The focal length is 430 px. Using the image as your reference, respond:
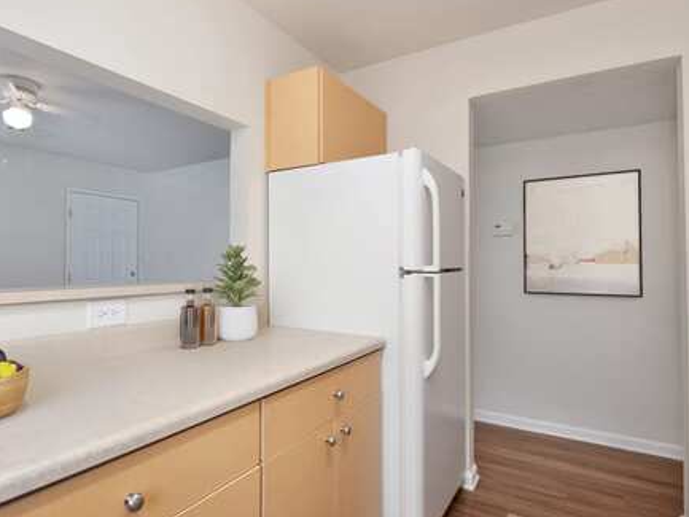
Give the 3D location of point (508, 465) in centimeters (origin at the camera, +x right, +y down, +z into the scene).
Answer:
(95, 124, 270)

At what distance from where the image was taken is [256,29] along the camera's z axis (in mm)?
2087

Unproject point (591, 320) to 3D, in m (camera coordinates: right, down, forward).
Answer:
(1.67, 0.44, 3.24)

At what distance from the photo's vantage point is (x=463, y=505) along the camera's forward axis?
2.21 meters

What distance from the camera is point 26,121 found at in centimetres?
251

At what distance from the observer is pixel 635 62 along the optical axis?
2.14 m

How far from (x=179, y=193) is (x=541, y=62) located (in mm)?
4412

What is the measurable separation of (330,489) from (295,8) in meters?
2.10

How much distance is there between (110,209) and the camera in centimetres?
517

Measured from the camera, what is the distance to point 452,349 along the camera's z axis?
2.11 metres

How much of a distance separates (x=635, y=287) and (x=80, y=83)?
3909 millimetres

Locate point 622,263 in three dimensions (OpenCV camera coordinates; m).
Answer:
(1.82, 0.04, 3.16)

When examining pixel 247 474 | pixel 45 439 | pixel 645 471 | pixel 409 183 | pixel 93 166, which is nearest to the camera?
pixel 45 439

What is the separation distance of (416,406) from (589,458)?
1.80 meters

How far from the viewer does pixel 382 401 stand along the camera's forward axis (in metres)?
1.76

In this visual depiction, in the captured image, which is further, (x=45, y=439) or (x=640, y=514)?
(x=640, y=514)

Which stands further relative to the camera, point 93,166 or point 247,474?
point 93,166

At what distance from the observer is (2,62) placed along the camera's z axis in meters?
2.26

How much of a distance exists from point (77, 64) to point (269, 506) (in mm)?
1463

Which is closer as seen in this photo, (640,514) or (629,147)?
(640,514)

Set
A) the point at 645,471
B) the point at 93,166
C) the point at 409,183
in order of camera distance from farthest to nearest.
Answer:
1. the point at 93,166
2. the point at 645,471
3. the point at 409,183

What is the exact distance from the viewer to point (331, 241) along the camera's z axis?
1.87 metres

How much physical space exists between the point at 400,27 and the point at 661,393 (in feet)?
9.16
